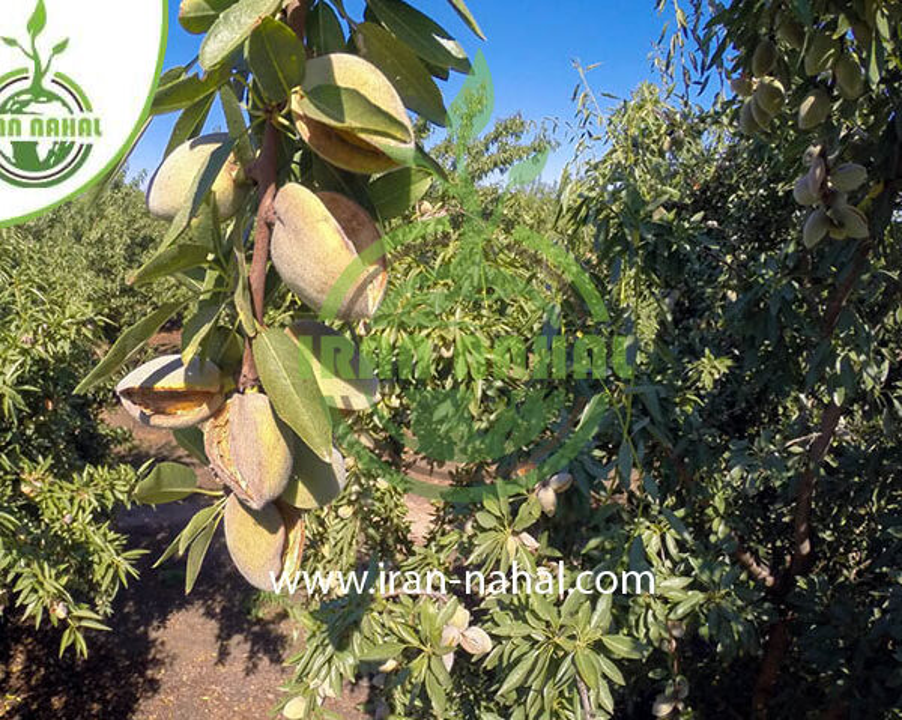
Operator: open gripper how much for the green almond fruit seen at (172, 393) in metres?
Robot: 0.029 m.
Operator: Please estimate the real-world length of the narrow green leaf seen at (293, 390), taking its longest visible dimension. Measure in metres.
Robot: 0.050 m.
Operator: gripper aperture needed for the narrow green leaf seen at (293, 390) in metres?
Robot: 0.017 m.
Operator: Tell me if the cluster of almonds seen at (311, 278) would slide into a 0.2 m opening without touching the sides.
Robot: Yes.
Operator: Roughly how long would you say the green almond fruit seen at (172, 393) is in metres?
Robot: 0.041 m.
